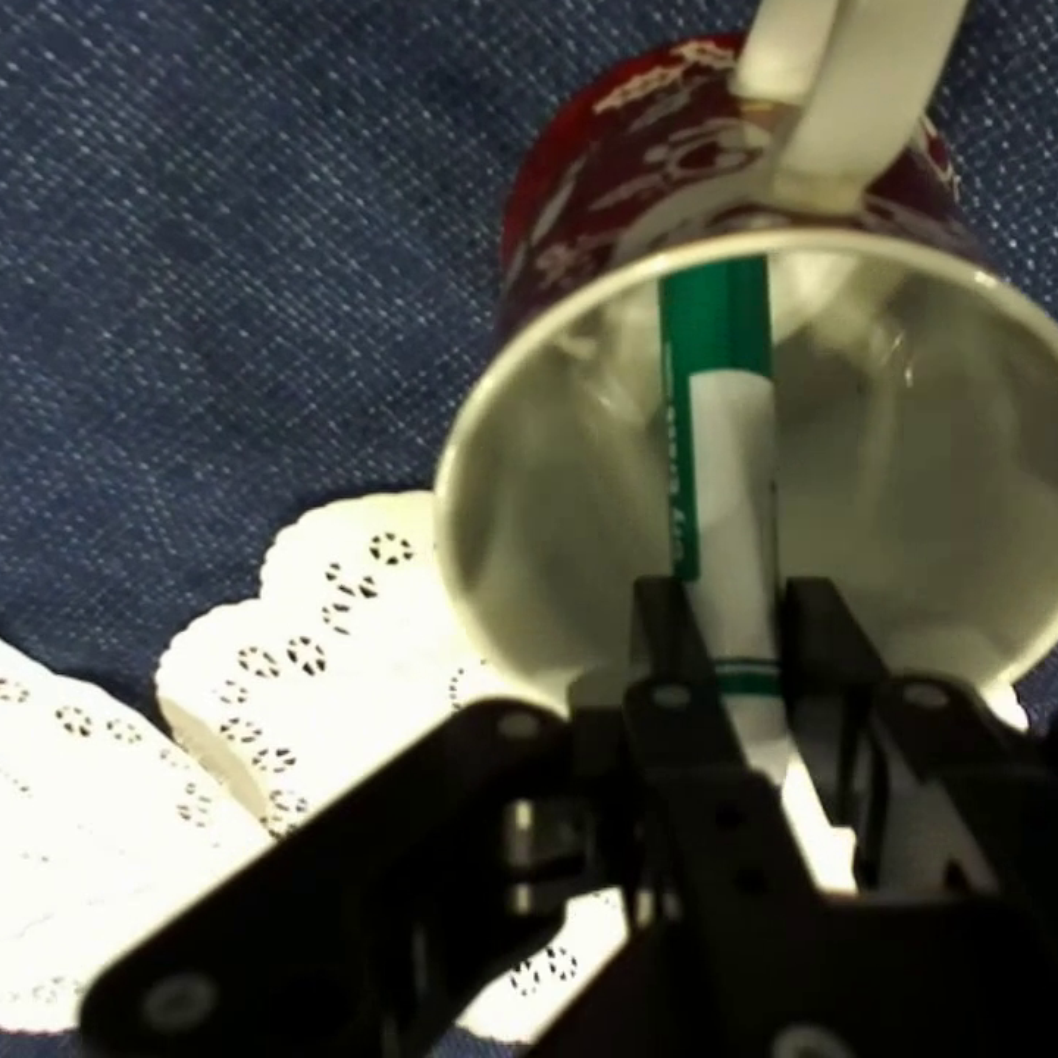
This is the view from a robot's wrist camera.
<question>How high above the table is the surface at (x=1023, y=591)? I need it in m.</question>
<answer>around 0.082m</answer>
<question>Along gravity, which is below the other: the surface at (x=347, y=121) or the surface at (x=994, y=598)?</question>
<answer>the surface at (x=347, y=121)</answer>
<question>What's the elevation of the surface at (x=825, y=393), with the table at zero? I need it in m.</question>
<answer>around 0.028m</answer>
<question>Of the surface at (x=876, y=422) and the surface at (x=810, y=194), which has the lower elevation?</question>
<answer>the surface at (x=876, y=422)</answer>
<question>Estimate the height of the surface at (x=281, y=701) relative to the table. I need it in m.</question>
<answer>around 0.000m</answer>
